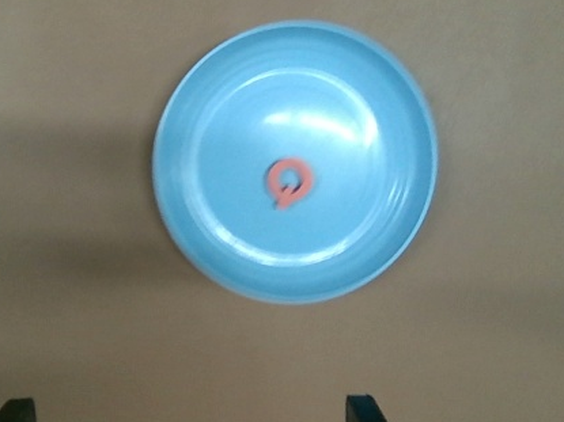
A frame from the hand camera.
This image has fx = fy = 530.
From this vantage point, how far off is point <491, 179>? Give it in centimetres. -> Approximately 40.5 cm.
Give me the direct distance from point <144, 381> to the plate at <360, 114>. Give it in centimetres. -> My estimate is 26.9 cm.
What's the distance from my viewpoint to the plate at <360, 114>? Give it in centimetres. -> 38.6 cm, roughly.
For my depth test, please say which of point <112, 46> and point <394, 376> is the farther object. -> Point <394, 376> is further away.
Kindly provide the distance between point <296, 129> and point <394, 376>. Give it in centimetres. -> The distance is about 21.1 cm.
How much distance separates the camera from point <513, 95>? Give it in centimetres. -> Its depth is about 39.6 cm.
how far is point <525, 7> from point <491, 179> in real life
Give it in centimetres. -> Around 12.3 cm, point to point.
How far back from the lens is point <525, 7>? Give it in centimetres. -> 38.6 cm, roughly.
